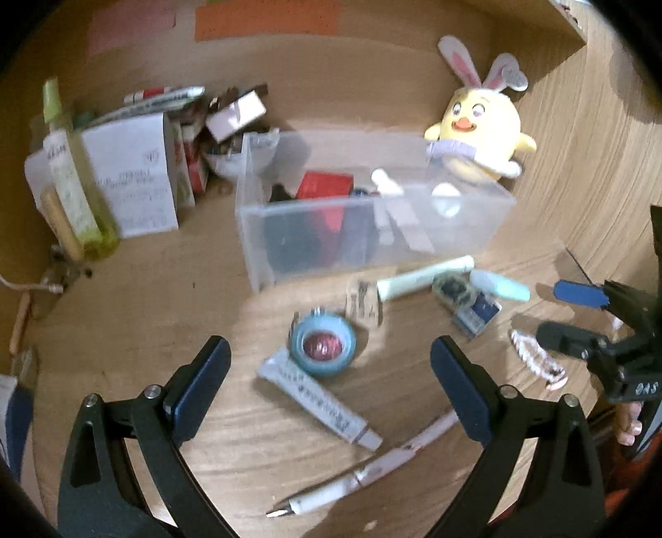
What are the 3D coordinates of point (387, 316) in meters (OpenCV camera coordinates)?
(0.044, 0.037, 0.192)

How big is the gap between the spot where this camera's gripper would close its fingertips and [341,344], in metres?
0.034

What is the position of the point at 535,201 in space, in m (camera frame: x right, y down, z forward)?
(0.368, -0.122, 0.339)

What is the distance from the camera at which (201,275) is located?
0.207m

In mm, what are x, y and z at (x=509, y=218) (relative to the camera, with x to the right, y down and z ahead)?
(279, -79, 323)

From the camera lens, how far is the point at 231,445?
4.59 inches

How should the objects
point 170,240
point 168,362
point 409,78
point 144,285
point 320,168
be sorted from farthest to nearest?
point 409,78, point 320,168, point 170,240, point 144,285, point 168,362

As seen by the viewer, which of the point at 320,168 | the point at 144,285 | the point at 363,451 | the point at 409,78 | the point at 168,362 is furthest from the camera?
the point at 409,78

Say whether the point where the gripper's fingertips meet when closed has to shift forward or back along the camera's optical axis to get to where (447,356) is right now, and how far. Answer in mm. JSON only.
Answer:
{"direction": "back", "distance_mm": 40}

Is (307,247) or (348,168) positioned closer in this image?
(307,247)

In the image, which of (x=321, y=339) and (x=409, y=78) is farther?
(x=409, y=78)

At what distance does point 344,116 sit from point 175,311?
14.67 inches

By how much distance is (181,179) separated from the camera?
0.832 ft

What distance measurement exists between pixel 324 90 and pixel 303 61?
60 millimetres

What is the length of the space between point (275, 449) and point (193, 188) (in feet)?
0.950

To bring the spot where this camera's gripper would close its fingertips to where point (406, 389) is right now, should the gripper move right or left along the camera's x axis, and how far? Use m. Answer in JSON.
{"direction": "right", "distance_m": 0.050}

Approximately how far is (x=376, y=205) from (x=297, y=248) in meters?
0.063

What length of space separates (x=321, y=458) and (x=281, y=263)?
0.137 meters

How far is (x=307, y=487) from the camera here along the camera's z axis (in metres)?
0.103

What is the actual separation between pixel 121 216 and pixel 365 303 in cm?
28.4

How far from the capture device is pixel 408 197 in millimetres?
170

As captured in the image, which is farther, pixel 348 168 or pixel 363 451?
pixel 348 168

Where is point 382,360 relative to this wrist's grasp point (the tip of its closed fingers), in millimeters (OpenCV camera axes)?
(36, 28, 35)

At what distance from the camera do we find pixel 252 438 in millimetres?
122

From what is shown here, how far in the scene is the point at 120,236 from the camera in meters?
0.232

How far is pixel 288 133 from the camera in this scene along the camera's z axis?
0.256m

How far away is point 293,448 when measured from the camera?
120 millimetres
